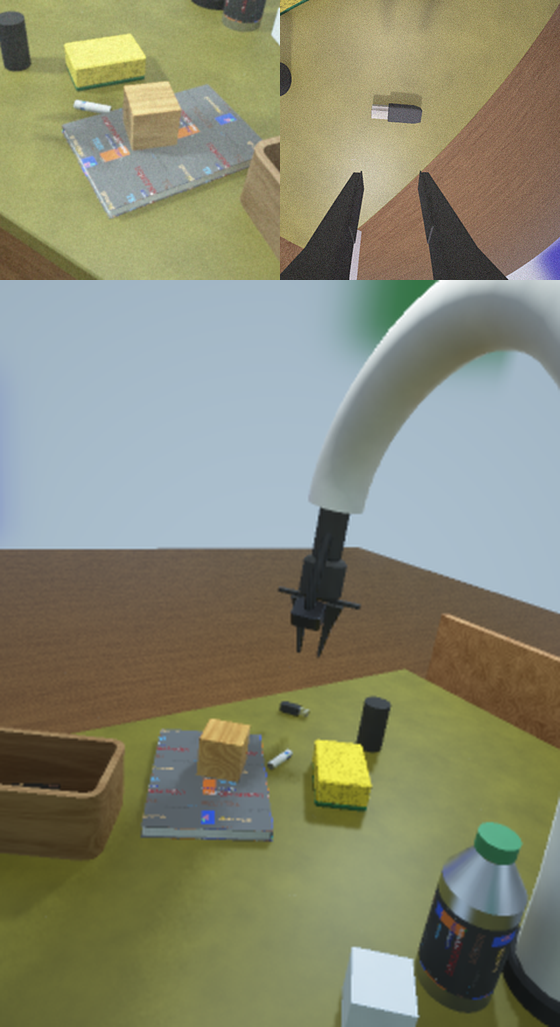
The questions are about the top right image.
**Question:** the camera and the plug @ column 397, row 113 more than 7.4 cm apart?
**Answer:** yes

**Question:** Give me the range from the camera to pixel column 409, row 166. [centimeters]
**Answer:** 20 cm

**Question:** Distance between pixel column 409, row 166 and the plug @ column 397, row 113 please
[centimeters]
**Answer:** 7 cm

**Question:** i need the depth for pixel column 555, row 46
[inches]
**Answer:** 36 in

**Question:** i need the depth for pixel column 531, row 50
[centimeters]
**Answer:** 90 cm

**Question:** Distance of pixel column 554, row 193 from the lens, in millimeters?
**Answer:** 1646 mm

